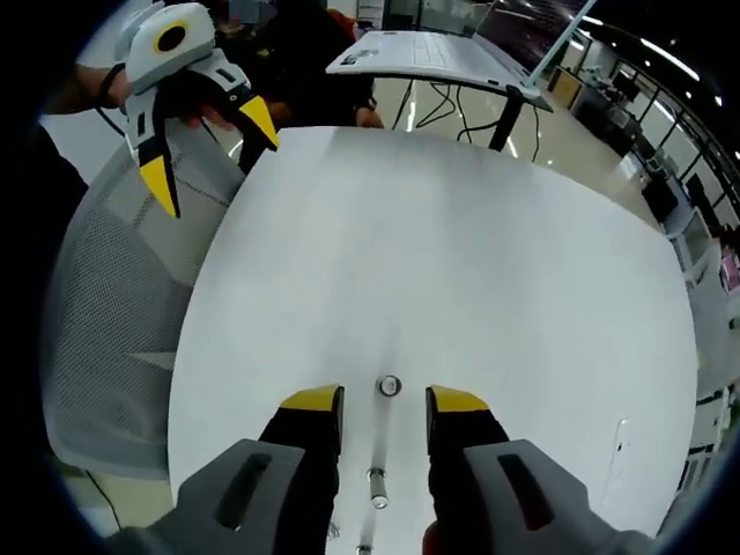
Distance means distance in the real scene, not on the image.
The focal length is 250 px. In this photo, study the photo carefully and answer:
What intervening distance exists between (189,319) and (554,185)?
58.3 cm

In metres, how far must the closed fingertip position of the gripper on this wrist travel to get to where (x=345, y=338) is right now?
0.098

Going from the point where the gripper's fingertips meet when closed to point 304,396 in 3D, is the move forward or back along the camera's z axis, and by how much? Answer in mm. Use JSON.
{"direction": "back", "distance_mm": 30}

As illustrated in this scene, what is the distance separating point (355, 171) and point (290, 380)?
0.264m

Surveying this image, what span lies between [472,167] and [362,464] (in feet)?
1.310

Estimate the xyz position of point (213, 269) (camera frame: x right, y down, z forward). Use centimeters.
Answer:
(-19.2, -1.5, 23.8)

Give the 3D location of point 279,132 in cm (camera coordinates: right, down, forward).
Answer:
(-17.8, -26.8, 35.1)

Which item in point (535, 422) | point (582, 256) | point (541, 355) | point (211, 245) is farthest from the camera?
point (582, 256)

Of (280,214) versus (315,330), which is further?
(280,214)

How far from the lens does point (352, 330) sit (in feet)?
0.720

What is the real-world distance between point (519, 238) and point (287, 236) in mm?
283

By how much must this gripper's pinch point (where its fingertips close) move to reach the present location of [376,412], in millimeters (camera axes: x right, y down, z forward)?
(-6, 50, 65)

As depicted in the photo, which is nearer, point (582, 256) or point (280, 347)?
point (280, 347)

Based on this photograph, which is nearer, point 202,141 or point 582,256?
point 202,141

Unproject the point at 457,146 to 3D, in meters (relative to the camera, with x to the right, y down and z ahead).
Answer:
(0.129, -0.226, 0.346)

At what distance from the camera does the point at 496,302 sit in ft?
0.777

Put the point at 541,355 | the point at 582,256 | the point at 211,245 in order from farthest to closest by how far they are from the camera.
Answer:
the point at 582,256 > the point at 211,245 > the point at 541,355

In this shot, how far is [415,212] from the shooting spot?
27.9 centimetres

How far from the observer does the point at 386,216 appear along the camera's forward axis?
274 mm

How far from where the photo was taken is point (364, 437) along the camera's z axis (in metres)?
0.180

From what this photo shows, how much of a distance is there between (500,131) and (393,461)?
60.8 cm

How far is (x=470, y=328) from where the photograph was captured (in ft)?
0.735

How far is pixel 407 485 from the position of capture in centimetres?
16.1

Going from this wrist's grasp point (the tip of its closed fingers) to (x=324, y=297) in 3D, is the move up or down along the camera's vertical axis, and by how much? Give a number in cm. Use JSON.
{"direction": "up", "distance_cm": 4.7}

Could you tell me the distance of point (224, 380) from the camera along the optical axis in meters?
0.190

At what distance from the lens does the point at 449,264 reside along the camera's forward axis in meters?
0.252
